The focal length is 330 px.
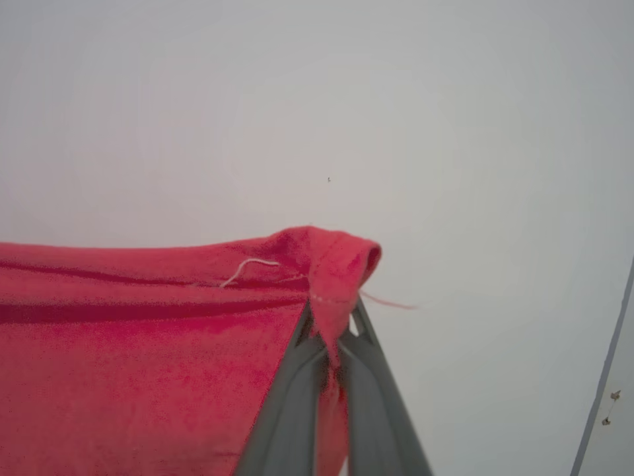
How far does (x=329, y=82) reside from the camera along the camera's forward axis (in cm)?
35.6

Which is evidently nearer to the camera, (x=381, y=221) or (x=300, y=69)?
(x=381, y=221)

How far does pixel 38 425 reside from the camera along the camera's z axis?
206mm

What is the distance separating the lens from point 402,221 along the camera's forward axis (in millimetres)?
248

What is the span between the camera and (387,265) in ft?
0.845

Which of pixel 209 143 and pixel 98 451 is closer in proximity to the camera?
pixel 98 451

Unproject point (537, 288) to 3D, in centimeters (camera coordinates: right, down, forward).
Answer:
(18.5, 4.3, 26.8)

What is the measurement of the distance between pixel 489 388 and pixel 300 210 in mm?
233

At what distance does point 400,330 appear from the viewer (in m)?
0.273

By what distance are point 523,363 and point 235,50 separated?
428mm

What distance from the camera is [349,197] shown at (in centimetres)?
24.6

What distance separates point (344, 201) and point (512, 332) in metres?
0.184

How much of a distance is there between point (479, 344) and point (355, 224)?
15.3 cm

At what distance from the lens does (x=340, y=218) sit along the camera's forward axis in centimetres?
24.5

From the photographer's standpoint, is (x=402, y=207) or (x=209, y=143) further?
(x=209, y=143)

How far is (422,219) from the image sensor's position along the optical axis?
24.9 cm

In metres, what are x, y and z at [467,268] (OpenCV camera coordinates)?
(0.121, 0.025, 0.260)

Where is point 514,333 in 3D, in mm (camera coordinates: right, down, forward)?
(169, 82, 274)

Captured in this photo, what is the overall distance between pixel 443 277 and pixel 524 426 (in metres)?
0.184

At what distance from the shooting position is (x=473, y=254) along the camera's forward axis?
0.845ft

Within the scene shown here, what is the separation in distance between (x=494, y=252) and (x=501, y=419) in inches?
6.57
